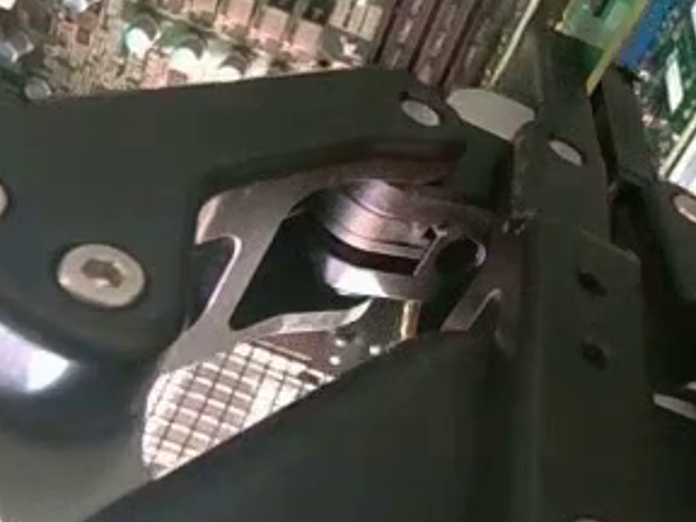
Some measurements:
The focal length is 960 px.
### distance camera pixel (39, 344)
The depth is 7 centimeters.

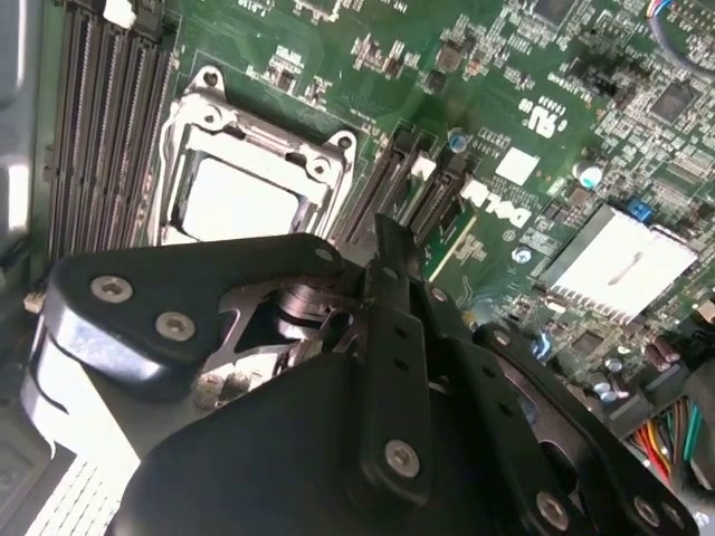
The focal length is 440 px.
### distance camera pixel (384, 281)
The depth is 12 centimeters.

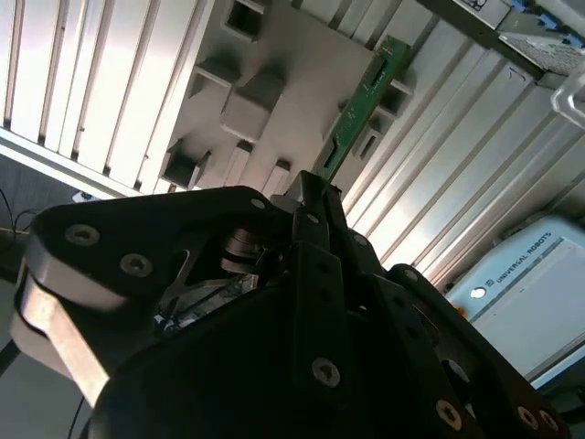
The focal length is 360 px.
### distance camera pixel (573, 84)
The depth is 23 centimeters.

